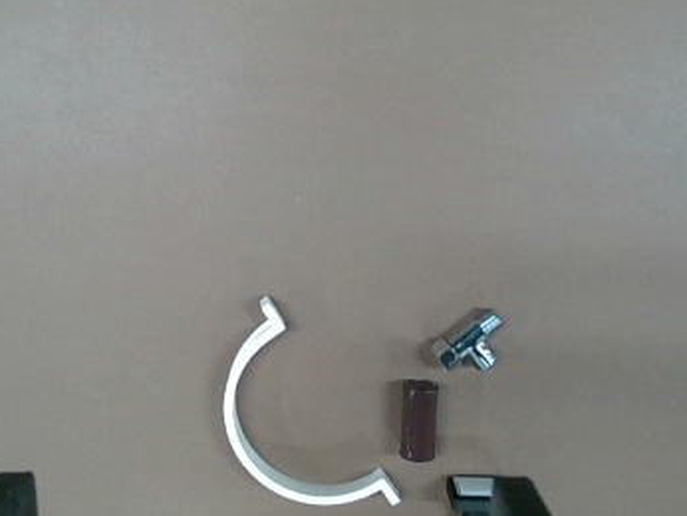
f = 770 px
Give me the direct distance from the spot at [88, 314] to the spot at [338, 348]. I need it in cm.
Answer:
20.7 cm
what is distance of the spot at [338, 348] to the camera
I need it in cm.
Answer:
64.1 cm
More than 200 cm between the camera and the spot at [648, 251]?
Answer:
no
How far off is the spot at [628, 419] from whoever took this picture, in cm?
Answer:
66.5 cm
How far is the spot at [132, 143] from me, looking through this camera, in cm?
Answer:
60.8 cm
